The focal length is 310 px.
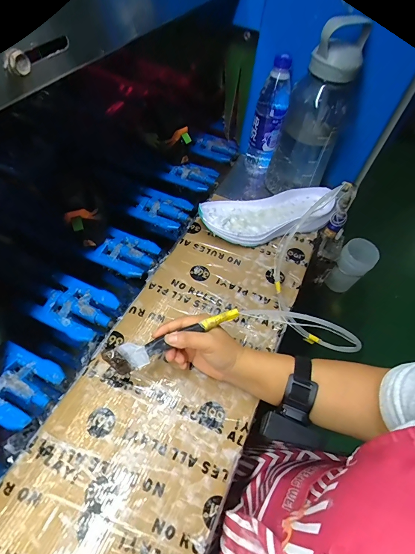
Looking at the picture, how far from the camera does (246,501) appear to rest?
0.455 meters

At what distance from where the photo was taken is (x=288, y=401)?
1.274ft

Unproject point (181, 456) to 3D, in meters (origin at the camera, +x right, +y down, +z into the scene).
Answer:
(-0.032, 0.218, 0.378)

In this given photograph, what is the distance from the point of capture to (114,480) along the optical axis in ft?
1.170

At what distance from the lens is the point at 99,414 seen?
394 mm

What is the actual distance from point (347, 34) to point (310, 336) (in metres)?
0.463

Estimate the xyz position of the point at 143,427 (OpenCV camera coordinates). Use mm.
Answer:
(-81, 190, 391)

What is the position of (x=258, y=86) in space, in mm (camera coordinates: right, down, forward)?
(100, -375, 613)

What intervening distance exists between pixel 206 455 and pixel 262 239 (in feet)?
1.212

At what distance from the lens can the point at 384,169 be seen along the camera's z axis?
709mm

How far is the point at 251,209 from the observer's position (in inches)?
24.73

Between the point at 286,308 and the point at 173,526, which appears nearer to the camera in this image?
the point at 173,526

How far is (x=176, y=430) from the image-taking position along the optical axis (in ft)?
1.289

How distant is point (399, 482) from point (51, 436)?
14.27 inches

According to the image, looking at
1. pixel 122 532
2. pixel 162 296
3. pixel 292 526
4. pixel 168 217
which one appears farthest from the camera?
pixel 168 217

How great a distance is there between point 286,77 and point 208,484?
66.2 centimetres

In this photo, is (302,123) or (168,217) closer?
(302,123)

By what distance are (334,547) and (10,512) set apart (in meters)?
0.330

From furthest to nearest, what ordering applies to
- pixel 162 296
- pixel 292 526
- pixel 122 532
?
pixel 162 296 > pixel 122 532 > pixel 292 526

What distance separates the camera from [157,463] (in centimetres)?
37.1

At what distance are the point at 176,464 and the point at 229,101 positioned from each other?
0.742m

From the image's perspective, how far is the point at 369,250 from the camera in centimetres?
70.6

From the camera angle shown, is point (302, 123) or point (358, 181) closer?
point (302, 123)
